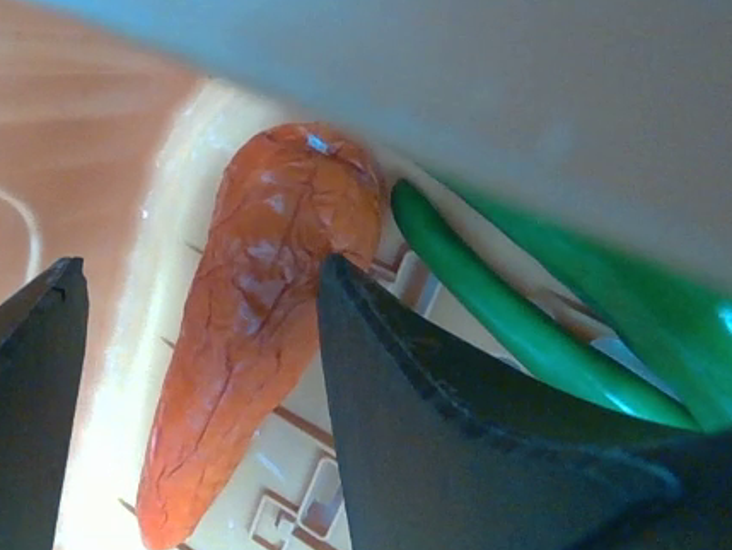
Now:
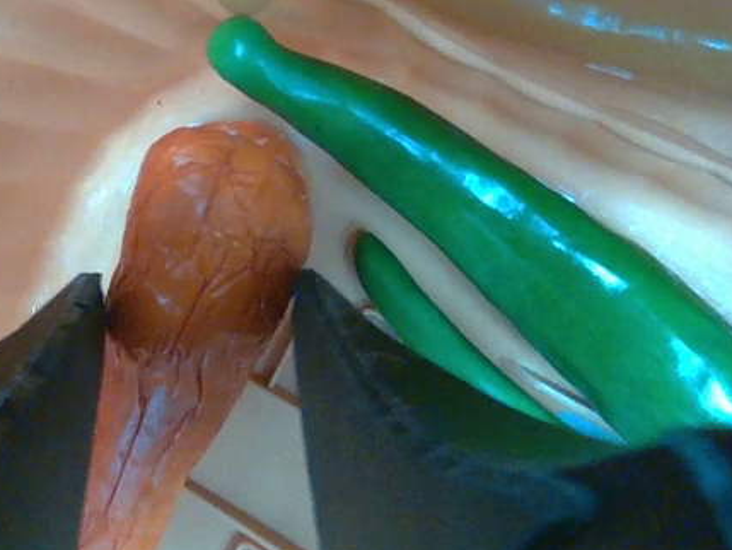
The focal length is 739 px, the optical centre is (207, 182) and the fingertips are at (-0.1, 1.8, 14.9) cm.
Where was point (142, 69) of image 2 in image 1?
[187, 62]
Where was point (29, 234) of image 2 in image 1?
[116, 201]
